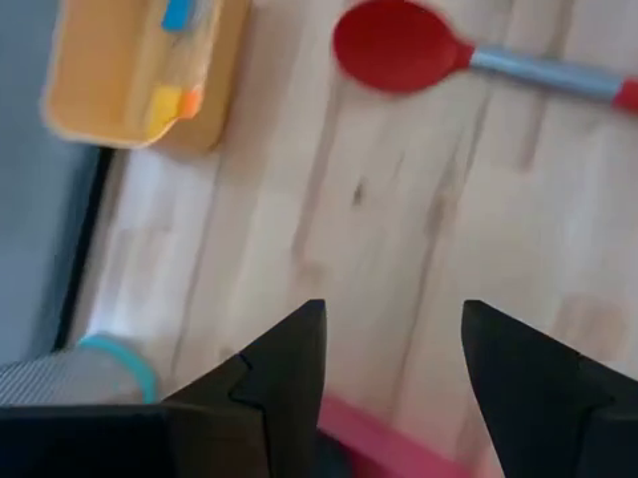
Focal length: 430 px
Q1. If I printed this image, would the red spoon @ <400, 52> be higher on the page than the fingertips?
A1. yes

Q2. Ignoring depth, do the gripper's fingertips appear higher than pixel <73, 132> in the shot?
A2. no

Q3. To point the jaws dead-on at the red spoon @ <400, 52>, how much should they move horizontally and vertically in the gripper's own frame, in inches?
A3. right by 0.9 and up by 3.2

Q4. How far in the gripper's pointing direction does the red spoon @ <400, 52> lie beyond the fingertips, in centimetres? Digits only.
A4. 26.6

